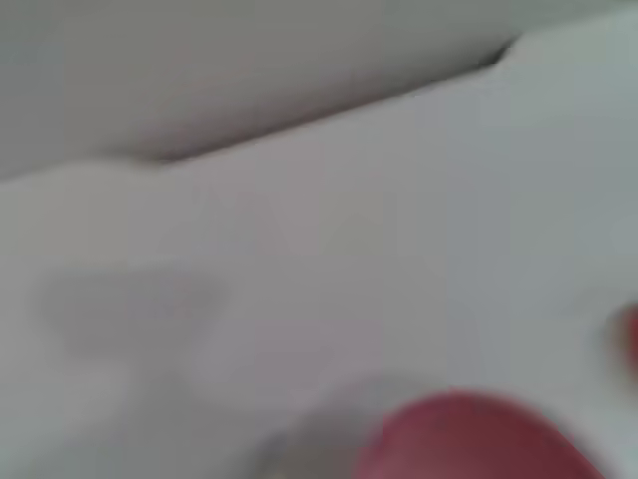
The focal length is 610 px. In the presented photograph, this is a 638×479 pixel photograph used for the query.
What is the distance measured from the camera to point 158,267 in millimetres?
379

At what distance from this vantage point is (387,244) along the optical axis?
422 millimetres

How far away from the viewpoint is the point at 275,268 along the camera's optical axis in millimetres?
395

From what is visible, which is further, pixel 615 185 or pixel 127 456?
pixel 615 185

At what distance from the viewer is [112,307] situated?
36.1 centimetres

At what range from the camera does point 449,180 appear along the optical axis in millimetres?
464

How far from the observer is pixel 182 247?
0.390m

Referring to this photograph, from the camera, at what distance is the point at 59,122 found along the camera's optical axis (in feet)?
1.195

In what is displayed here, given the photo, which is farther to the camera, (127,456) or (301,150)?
(301,150)

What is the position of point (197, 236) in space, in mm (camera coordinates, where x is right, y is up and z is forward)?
(-75, 4, 397)

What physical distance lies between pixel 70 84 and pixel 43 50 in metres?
0.029

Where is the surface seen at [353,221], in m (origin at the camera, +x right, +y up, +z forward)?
(0.029, 0.015, 0.427)

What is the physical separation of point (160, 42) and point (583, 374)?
339mm

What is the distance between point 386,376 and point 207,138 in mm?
214

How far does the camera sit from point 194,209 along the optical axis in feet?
1.336

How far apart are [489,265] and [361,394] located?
0.454 feet

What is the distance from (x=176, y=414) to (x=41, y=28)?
213 millimetres

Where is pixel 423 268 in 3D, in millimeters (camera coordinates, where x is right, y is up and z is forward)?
(76, -18, 417)

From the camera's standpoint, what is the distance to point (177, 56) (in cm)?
36.6

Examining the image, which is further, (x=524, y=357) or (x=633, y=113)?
(x=633, y=113)

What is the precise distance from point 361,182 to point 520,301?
140 mm
